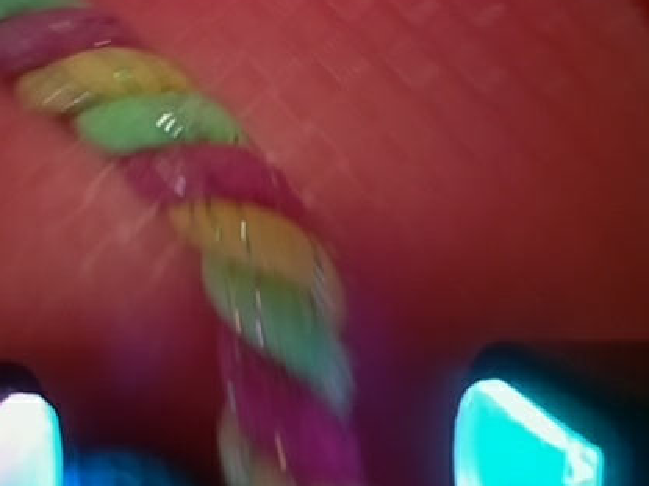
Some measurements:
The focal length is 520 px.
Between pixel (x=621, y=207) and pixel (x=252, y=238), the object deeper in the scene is pixel (x=621, y=207).
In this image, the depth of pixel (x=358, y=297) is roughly 89 mm.
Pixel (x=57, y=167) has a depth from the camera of 81 mm.
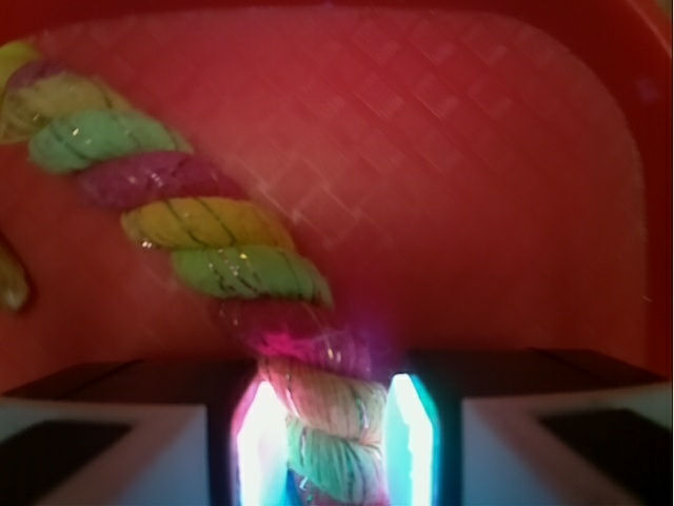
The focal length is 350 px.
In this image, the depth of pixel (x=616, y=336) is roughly 79 mm.
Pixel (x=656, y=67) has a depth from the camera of 69 mm.
